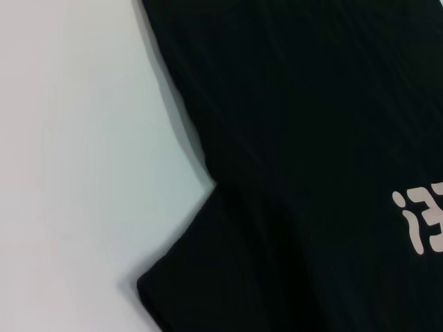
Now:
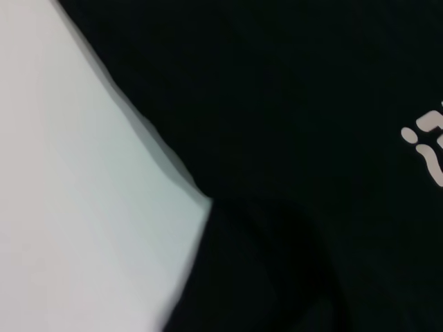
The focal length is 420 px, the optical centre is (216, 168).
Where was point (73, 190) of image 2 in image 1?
[94, 123]
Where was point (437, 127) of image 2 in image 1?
[424, 202]
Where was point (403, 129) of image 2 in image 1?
[394, 193]
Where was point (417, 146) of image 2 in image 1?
[404, 211]
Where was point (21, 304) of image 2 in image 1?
[14, 202]
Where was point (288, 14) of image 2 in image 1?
[320, 62]
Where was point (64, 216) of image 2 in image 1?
[79, 141]
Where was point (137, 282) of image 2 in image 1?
[128, 225]
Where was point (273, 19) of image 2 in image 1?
[306, 61]
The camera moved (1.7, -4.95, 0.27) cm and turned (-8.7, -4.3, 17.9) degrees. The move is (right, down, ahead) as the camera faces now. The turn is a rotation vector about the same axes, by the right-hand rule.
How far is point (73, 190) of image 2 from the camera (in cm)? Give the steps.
Match in image 1: (94, 123)
Lens distortion: small
Corrected for the turn = (94, 123) rotated by (8.7, 4.3, -17.9) degrees = (107, 95)
Parallax in y = 95 - 190 = -95 px
Pixels from centre = 95 - 168 = -73 px
Depth = (focal length × move down - pixels from centre × move ahead) / parallax = (420 × (-4.95) - (-73) × 0.27) / (-95) = (-2079 - (-19.71)) / (-95) = -2059.29 / (-95) = 21.7 cm
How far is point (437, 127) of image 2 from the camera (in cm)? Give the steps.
Match in image 1: (424, 202)
Lens distortion: small
Corrected for the turn = (424, 202) rotated by (8.7, 4.3, -17.9) degrees = (457, 65)
Parallax in y = 65 - 127 = -62 px
Pixels from centre = 65 - 168 = -103 px
Depth = (focal length × move down - pixels from centre × move ahead) / parallax = (420 × (-4.95) - (-103) × 0.27) / (-62) = (-2079 - (-27.81)) / (-62) = -2051.19 / (-62) = 33.1 cm
